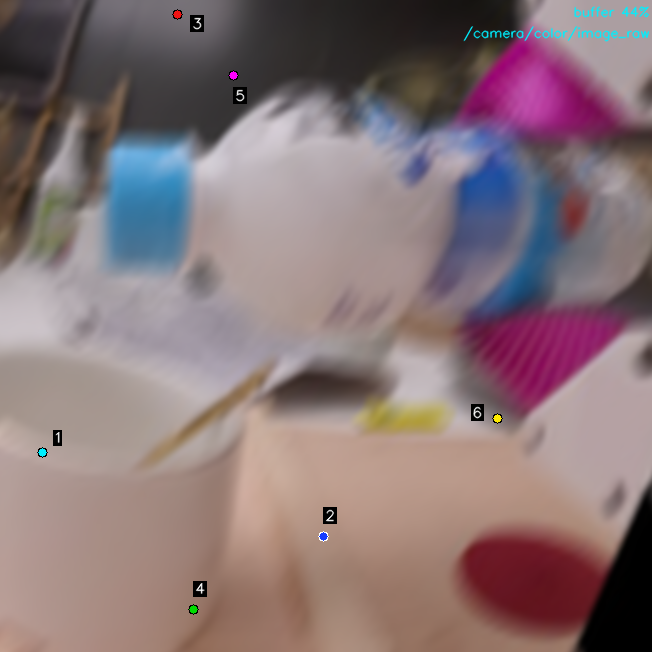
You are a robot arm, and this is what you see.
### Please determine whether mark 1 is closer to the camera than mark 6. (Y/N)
Y

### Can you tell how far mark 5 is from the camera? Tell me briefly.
Roughly 85.8 in from the viewpoint.

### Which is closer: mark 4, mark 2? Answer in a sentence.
Mark 4 is nearer.

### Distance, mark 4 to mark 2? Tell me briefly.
Just about 3.1 in.

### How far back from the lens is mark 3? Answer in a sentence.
That's 78.5 in.

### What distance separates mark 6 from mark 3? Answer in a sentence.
That's roughly 94.3 in.

